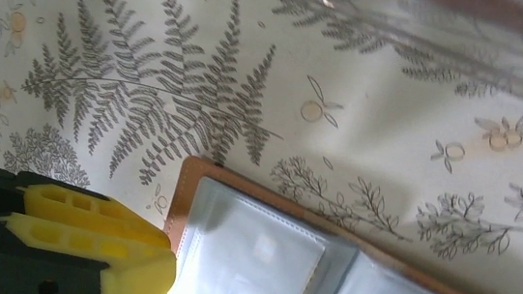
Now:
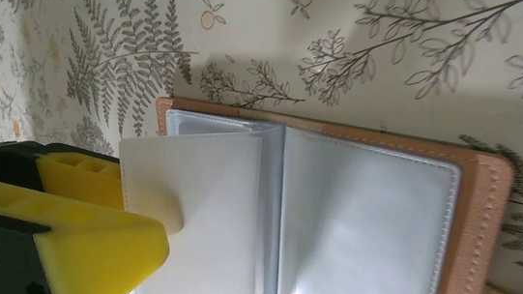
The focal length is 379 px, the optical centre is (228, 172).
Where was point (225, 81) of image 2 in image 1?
[312, 183]
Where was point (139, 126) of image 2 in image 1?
[150, 174]
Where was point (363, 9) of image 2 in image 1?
[517, 191]
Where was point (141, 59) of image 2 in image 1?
[184, 105]
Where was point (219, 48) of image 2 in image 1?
[317, 147]
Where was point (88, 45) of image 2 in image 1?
[90, 48]
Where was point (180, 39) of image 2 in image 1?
[259, 111]
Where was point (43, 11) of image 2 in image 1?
out of view
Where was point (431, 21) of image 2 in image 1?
out of view
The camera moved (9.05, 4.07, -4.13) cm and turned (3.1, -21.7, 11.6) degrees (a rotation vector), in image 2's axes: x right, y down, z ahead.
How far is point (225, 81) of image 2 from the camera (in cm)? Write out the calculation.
In image 1: (312, 183)
Lens distortion: small
With the camera's turn undone = (312, 183) rotated by (-3.1, 21.7, -11.6) degrees = (488, 171)
Disparity in x = 488 - 225 = 263 px
Pixels from centre = 488 - 228 = 260 px
Depth = (focal length * move right - pixels from centre * move ahead) / disparity = (379 * 9.05 - 260 * (-4.13)) / 263 = (3429.95 - (-1073.8)) / 263 = 4503.75 / 263 = 17.1 cm
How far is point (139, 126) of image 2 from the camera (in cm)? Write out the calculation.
In image 1: (150, 174)
Lens distortion: small
With the camera's turn undone = (150, 174) rotated by (-3.1, 21.7, -11.6) degrees = (298, 196)
Disparity in x = 298 - 139 = 159 px
Pixels from centre = 298 - 228 = 70 px
Depth = (focal length * move right - pixels from centre * move ahead) / disparity = (379 * 9.05 - 70 * (-4.13)) / 159 = (3429.95 - (-289.1)) / 159 = 3719.05 / 159 = 23.4 cm
